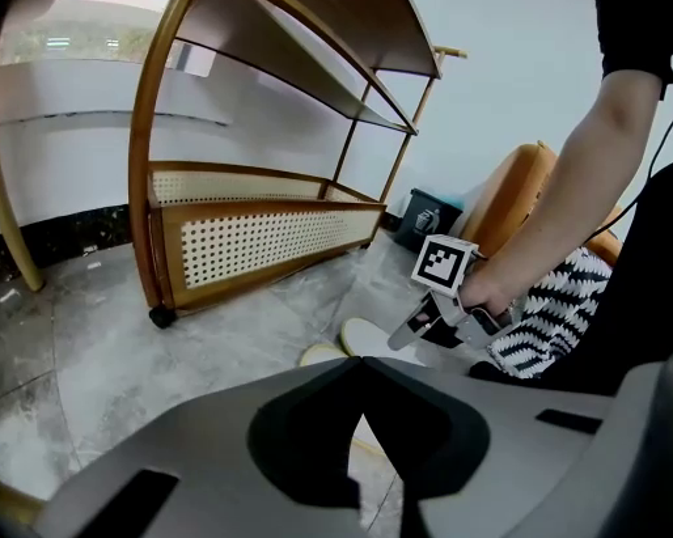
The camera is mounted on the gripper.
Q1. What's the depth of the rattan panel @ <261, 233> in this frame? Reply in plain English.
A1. The scene depth at the rattan panel @ <261, 233> is 320 mm.

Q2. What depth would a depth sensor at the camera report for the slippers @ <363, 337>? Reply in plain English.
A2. The distance from the camera to the slippers @ <363, 337> comes out to 360 mm.

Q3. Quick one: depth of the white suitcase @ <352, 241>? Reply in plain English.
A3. I don't see any white suitcase in this image.

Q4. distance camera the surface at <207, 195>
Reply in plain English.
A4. From where the picture was taken, the surface at <207, 195> is about 466 mm away.

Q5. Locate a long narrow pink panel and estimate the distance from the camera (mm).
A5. I don't see a long narrow pink panel.

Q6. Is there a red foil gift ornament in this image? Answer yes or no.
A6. no

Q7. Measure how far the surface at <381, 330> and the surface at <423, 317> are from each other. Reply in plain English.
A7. A string stretched from the surface at <381, 330> to the surface at <423, 317> would measure 153 mm.

